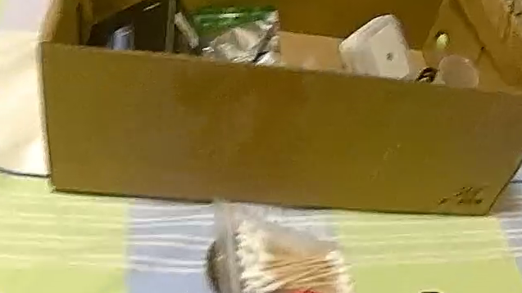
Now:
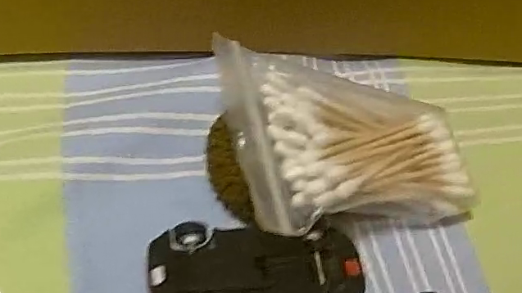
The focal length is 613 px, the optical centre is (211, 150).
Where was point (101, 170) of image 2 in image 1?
[147, 265]
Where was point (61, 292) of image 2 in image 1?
out of view
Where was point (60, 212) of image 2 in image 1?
[123, 285]
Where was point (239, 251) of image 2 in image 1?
out of view
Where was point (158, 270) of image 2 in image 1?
out of view
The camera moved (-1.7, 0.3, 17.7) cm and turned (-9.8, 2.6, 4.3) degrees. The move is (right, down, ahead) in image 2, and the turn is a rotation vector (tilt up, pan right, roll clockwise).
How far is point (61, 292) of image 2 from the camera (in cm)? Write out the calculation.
Same point in image 1: out of view, so can't triangulate
Depth: about 18.7 cm
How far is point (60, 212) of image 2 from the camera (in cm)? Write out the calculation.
Same point in image 1: (123, 285)
Lens distortion: small
Corrected for the turn = (123, 285) rotated by (9.8, -2.6, -4.3) degrees = (103, 186)
Parallax in x = 103 - 60 = 43 px
Pixels from centre = 103 - 211 = -108 px
Depth = (focal length * move right - pixels from centre * move ahead) / parallax = (613 * (-1.7) - (-108) * 17.7) / 43 = (-1042.1 - (-1911.6)) / 43 = 869.5 / 43 = 20.2 cm
